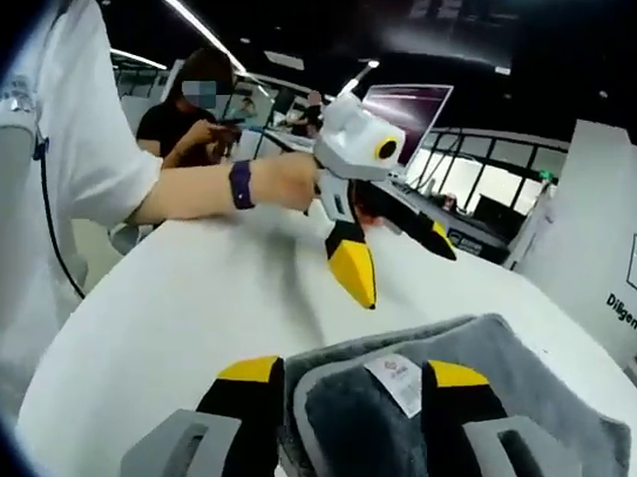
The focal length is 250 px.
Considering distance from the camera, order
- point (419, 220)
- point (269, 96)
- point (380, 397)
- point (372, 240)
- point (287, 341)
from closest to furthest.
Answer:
1. point (380, 397)
2. point (287, 341)
3. point (419, 220)
4. point (372, 240)
5. point (269, 96)

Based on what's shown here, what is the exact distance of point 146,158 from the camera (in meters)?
0.258

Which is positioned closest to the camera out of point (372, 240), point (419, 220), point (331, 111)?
point (331, 111)

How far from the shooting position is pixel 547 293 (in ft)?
5.371

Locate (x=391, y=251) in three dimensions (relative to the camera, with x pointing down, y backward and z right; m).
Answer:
(0.024, -0.445, 0.135)

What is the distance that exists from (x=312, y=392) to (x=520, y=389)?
225 millimetres

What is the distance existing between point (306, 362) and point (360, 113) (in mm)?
220

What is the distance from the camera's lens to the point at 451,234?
202.8 cm

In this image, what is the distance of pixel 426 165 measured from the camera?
5.491 m

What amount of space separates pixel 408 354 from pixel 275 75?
7018mm

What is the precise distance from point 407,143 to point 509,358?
45.6cm

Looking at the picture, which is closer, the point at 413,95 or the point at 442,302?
the point at 442,302

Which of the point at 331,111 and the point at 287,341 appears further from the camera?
the point at 331,111

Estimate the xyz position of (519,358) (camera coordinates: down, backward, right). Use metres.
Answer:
(0.152, -0.208, 0.250)

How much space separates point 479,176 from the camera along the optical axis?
3754 millimetres

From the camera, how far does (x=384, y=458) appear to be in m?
0.092

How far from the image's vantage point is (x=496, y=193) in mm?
3285

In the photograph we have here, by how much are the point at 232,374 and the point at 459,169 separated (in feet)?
17.559

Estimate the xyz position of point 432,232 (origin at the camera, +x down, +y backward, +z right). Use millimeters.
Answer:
(-7, -256, 127)

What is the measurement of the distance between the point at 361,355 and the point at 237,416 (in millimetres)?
122

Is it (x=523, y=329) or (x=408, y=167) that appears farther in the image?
(x=408, y=167)

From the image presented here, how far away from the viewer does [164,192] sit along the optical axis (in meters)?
0.272

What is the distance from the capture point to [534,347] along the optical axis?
25.6cm
